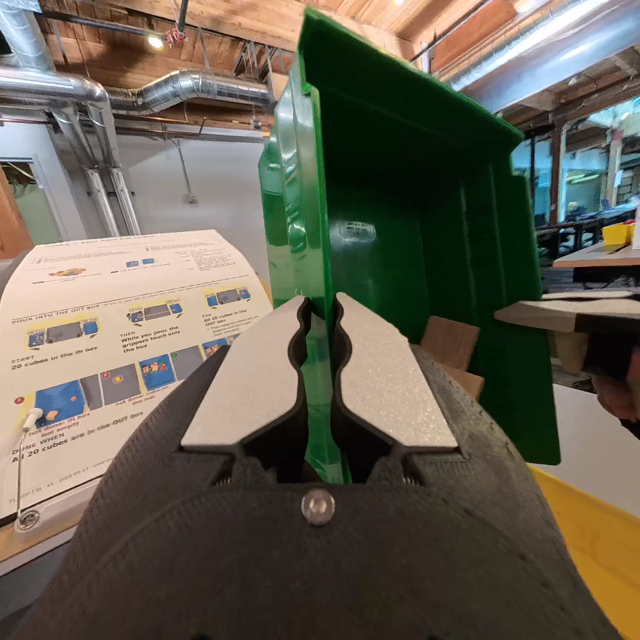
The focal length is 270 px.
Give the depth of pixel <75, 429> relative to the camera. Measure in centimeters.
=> 24.4
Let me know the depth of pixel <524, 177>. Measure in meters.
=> 0.220
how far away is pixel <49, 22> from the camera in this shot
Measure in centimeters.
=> 250.6
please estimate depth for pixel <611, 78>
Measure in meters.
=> 4.772
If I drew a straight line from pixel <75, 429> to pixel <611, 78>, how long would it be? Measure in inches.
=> 327.1
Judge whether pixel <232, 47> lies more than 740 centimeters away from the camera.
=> No.
